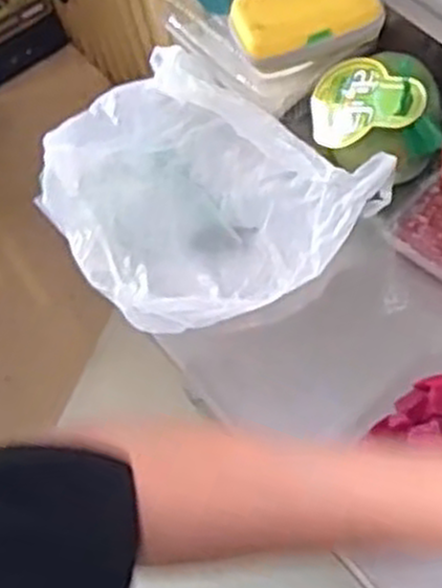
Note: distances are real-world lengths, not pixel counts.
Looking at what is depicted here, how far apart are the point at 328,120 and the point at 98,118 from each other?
0.881 ft

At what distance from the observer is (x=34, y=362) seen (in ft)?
6.444

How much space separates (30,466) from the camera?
14.25 inches

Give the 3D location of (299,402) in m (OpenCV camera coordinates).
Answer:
(0.076, 0.103, 0.802)

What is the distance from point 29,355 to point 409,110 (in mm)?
1370

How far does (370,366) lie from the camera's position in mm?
796

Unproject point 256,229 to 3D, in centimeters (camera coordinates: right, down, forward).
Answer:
(3.9, -7.0, 91.0)

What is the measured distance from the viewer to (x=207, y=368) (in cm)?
84.6

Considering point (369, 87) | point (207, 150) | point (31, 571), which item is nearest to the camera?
point (31, 571)

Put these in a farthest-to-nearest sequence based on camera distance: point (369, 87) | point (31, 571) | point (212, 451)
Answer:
point (369, 87) > point (212, 451) > point (31, 571)

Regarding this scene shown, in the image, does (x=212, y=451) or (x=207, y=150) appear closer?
(x=212, y=451)

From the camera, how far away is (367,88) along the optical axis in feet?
2.725

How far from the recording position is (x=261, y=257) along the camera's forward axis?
887mm

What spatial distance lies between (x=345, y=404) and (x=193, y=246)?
0.838 ft

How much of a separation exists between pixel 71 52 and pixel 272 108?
1.423 metres

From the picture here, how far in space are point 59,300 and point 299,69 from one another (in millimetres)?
1199

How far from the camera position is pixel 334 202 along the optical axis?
0.848m

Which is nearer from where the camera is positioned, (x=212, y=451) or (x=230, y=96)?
(x=212, y=451)

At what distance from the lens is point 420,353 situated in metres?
0.785

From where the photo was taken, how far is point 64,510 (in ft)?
1.183

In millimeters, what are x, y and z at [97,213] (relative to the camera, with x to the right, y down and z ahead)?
(-130, -87, 923)

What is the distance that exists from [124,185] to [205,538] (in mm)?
599
